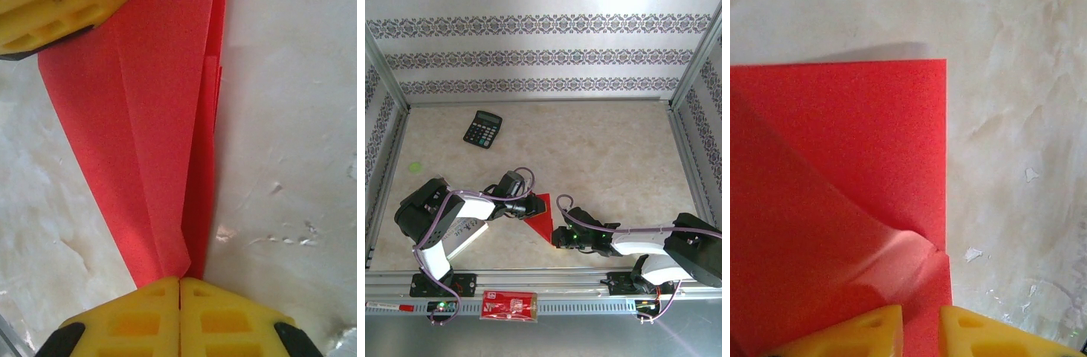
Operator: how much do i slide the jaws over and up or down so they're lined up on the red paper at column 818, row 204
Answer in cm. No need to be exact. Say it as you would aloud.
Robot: left by two centimetres, up by four centimetres
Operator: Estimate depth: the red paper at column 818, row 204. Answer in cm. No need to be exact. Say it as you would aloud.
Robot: seven centimetres
